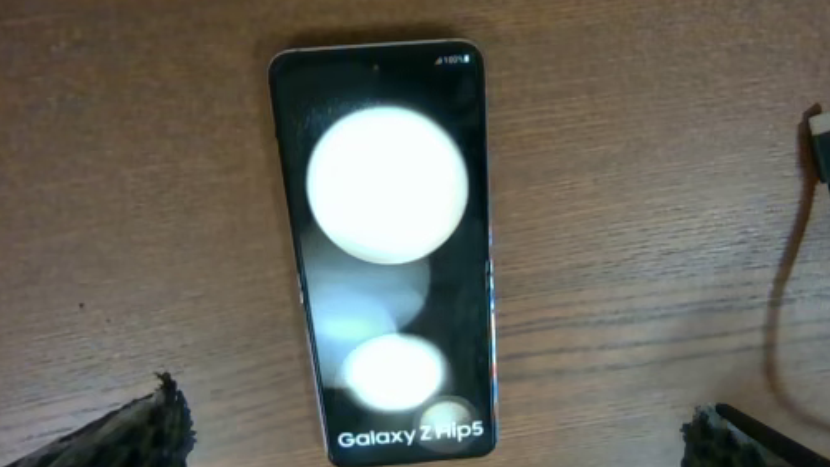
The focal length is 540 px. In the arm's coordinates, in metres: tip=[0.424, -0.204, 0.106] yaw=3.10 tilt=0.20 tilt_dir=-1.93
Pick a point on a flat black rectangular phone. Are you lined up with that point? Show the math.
Flat black rectangular phone: pixel (383, 254)
Spot straight below the gripper: (428, 252)
Offset right in the picture ≈ -0.016 m
Offset up in the picture ≈ -0.001 m
Picture right, in the arm's axes = (cos(yaw), sin(yaw)) = (cos(3.10), sin(3.10)) = (-0.999, 0.042)
Picture up, in the arm's axes = (-sin(yaw), cos(yaw)) = (-0.042, -0.999)
Move = offset right · picture right + offset up · picture up = -0.016 · (-0.999, 0.042) + (-0.001) · (-0.042, -0.999) = (0.016, 0.000) m
New position = tip + move = (0.424, -0.204) + (0.016, 0.000) = (0.440, -0.204) m
Length of the move = √(0.016² + 0.000²) = 0.016 m
Lined up (within 0.02 m)? 0.016 < 0.02, so yes
